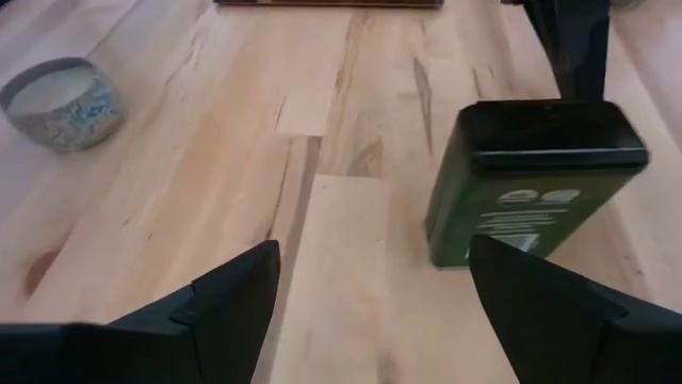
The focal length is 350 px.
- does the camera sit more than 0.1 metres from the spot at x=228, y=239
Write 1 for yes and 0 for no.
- 1
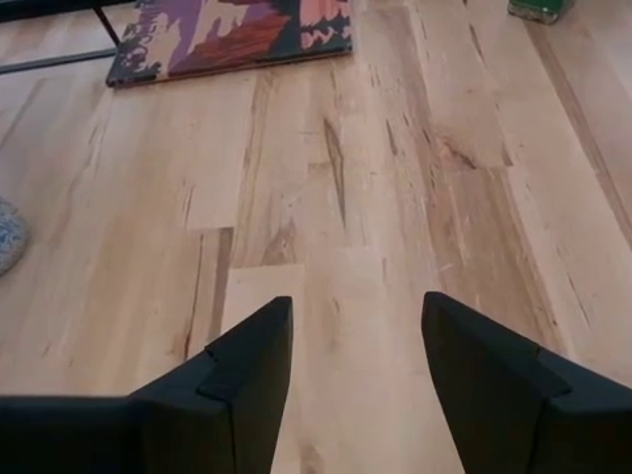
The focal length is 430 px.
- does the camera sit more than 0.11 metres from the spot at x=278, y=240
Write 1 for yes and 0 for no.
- 1
